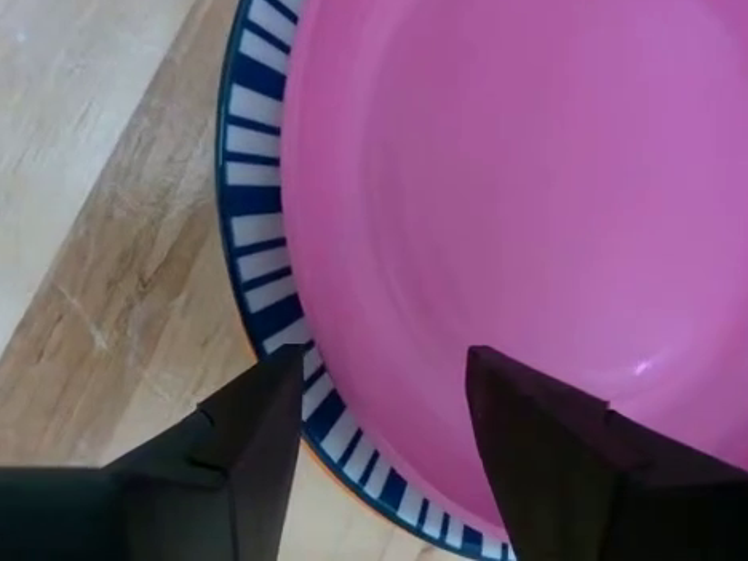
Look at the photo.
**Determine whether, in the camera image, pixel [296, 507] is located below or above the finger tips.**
Below.

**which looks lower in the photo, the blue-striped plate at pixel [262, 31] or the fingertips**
The fingertips.

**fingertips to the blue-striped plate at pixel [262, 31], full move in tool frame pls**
Left: 2.5 cm; up: 6.7 cm; forward: 1.9 cm.

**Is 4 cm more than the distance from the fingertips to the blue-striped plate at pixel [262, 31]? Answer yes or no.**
No.

